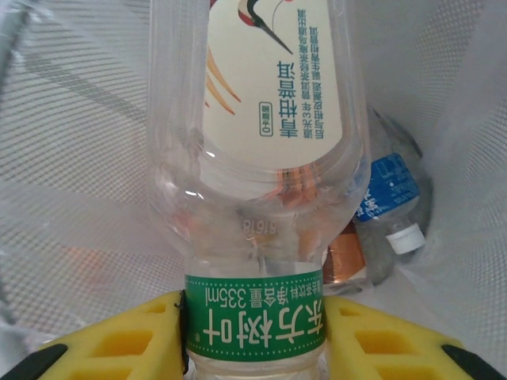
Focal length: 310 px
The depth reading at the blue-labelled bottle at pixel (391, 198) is 280 mm.
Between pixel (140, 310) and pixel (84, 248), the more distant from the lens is pixel (84, 248).
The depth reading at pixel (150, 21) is 184 mm.
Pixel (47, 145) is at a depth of 170 mm.
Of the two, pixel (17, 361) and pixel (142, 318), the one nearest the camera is pixel (142, 318).
